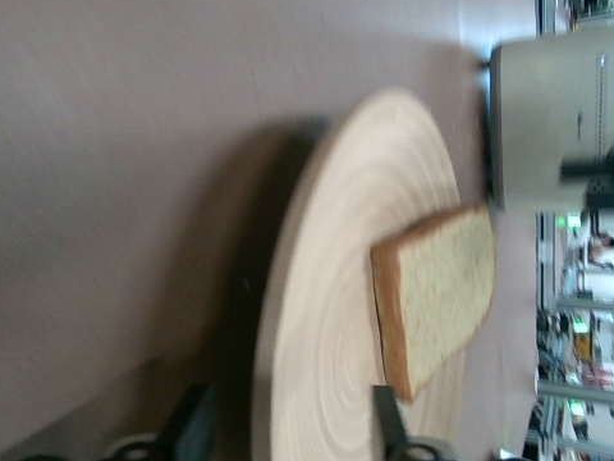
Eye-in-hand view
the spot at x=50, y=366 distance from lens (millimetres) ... 148
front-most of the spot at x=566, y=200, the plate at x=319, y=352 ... plate at x=319, y=352
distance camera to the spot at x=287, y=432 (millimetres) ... 215
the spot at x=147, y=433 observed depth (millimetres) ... 179
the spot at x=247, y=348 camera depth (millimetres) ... 229
